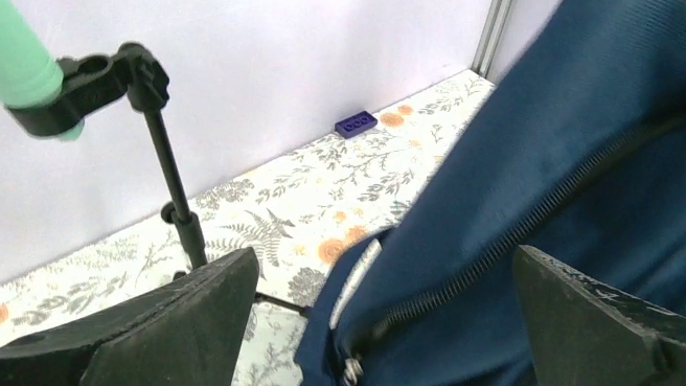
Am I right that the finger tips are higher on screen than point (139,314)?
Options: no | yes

yes

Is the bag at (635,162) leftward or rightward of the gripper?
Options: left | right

right

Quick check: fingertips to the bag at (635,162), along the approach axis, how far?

2.5 centimetres

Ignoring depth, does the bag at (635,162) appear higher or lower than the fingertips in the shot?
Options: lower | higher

higher

